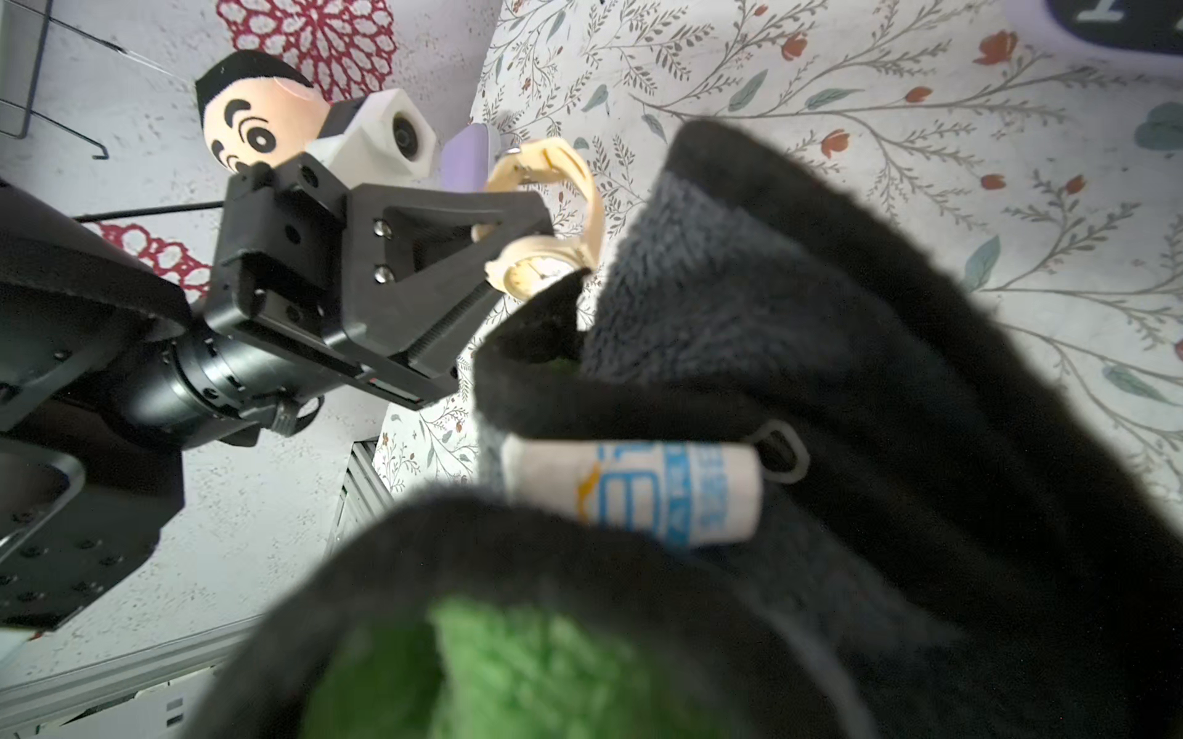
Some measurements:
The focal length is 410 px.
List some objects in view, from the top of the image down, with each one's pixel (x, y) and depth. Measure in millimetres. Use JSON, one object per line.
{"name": "red lace doily", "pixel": [347, 48], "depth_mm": 477}
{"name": "cartoon head figure", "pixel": [254, 106], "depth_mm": 356}
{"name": "white camera", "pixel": [381, 137], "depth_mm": 194}
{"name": "red lace doily", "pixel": [172, 261], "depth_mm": 442}

